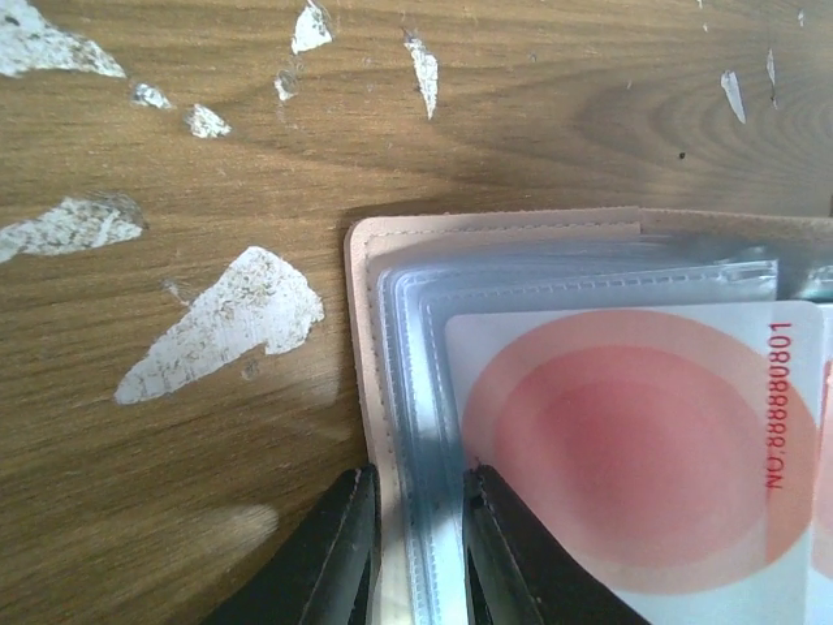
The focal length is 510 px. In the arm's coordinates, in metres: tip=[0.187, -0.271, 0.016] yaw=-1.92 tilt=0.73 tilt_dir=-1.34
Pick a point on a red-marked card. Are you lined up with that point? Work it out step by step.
Red-marked card: at (655, 430)
Spot straight below the gripper: (418, 501)
Error right in the picture: about 0.023 m
Error up in the picture: about 0.016 m
Picture right, in the arm's axes = (cos(yaw), sin(yaw)) = (cos(-1.92), sin(-1.92)) = (-0.342, -0.940)
Picture up, in the arm's axes = (-sin(yaw), cos(yaw)) = (0.940, -0.342)
Move = error right * picture right + error up * picture up = 0.023 * (-0.342, -0.940) + 0.016 * (0.940, -0.342) = (0.007, -0.027) m
Goal = tip + move = (0.187, -0.271) + (0.007, -0.027) = (0.194, -0.298) m
Distance to move = sqrt(0.007^2 + (-0.027)^2) = 0.028 m
Lined up (within 0.02 m)? 0.028 >= 0.02, so no
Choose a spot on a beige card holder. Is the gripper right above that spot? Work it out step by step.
Beige card holder: at (383, 244)
Spot straight below the gripper: (418, 501)
Error right in the picture: about -0.003 m
Error up in the picture: about 0.048 m
Picture right, in the arm's axes = (cos(yaw), sin(yaw)) = (cos(-1.92), sin(-1.92)) = (-0.342, -0.940)
Picture up, in the arm's axes = (-sin(yaw), cos(yaw)) = (0.940, -0.342)
Move = error right * picture right + error up * picture up = -0.003 * (-0.342, -0.940) + 0.048 * (0.940, -0.342) = (0.046, -0.014) m
Goal = tip + move = (0.187, -0.271) + (0.046, -0.014) = (0.233, -0.285) m
Distance to move = sqrt(0.046^2 + (-0.014)^2) = 0.048 m
Lined up (within 0.02 m)? 0.048 >= 0.02, so no
